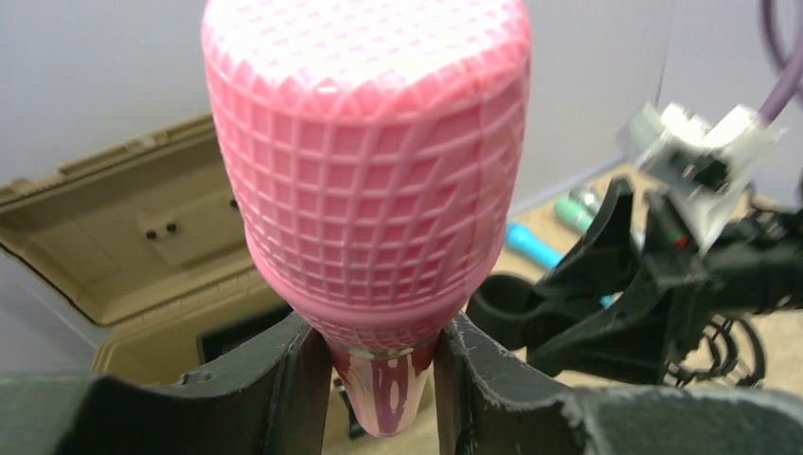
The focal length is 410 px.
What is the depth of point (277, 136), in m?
0.051
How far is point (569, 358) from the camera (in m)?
0.274
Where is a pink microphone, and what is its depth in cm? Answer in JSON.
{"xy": [369, 90], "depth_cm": 4.7}
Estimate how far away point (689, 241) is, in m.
0.222
